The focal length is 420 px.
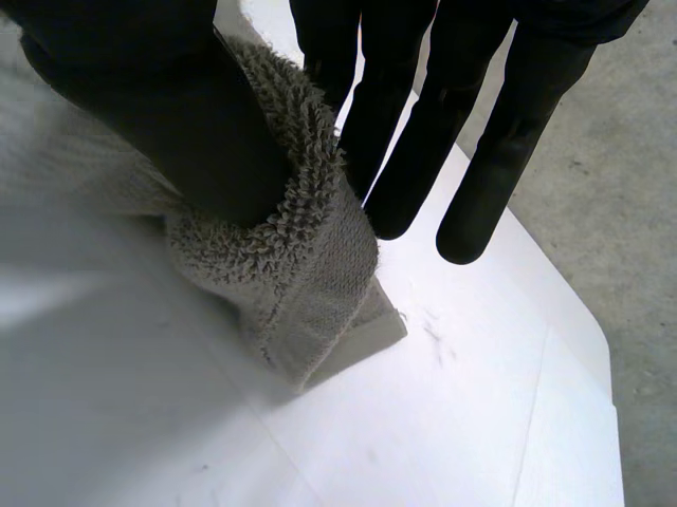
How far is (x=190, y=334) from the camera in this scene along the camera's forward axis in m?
0.193

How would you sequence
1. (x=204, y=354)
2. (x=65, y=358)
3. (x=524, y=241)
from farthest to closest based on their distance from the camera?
(x=524, y=241) > (x=204, y=354) > (x=65, y=358)

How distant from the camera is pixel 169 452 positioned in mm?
162

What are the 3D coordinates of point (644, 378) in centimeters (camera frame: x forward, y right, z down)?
(61.6, 46.3, 19.2)

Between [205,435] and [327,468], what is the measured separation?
0.209ft

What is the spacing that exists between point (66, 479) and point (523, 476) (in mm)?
285

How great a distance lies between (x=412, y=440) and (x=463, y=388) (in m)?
0.077

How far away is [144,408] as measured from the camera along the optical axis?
6.49 inches

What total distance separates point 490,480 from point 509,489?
0.020 meters

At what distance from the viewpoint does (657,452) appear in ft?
2.113

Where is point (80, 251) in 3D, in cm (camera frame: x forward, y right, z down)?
(18.1, -11.1, 0.1)

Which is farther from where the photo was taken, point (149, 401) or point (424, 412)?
point (424, 412)

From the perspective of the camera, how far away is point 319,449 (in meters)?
0.204

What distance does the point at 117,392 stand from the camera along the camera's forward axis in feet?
0.531

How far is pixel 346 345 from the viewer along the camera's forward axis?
0.826ft

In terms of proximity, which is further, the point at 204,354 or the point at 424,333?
the point at 424,333

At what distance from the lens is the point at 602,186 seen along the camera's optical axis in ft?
1.837

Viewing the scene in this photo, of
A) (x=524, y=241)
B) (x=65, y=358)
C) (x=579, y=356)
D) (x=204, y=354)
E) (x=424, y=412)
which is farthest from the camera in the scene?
(x=524, y=241)

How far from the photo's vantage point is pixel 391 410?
0.247 meters

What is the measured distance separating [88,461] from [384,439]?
14.7cm

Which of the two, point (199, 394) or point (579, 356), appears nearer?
point (199, 394)

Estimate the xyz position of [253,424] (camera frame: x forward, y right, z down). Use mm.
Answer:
(190, -37, 80)

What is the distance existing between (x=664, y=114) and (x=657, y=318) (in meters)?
0.278
